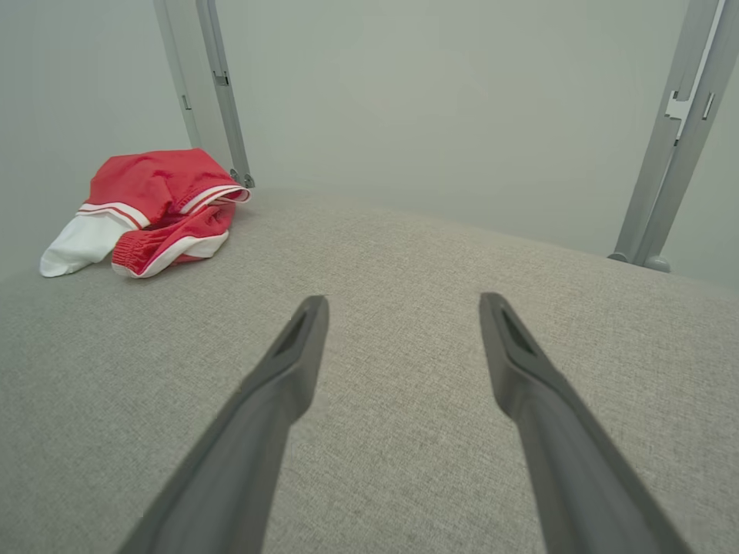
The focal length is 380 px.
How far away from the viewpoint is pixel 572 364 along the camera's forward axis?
251 millimetres

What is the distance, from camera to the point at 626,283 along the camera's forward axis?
0.343 m

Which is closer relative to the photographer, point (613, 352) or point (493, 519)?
point (493, 519)

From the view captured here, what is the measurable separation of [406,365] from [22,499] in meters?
0.247

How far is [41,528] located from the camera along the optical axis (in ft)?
0.688

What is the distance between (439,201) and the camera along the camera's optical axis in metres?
0.807

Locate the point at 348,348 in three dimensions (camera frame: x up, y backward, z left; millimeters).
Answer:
(-53, -281, 16)

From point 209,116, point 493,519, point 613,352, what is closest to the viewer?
point 493,519

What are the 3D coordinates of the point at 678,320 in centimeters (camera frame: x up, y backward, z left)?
(-3.5, -28.8, -24.9)

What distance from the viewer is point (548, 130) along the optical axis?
2.057 feet

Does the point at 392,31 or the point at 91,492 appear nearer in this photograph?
the point at 91,492

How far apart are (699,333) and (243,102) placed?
1062 mm

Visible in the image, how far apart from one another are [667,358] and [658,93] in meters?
0.477

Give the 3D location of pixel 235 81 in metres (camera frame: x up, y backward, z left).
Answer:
(0.506, -0.984, 0.346)

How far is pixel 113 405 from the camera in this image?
0.866 feet

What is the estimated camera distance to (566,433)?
67 millimetres

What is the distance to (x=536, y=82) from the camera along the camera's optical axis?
60.5cm

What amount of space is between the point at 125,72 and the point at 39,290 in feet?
2.150

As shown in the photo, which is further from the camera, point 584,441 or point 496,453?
point 496,453

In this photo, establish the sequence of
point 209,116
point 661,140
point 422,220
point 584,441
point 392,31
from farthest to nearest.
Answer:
point 209,116, point 392,31, point 661,140, point 422,220, point 584,441

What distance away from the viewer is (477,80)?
0.654m

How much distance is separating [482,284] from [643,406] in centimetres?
15.3

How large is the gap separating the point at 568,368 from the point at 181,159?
49.2cm
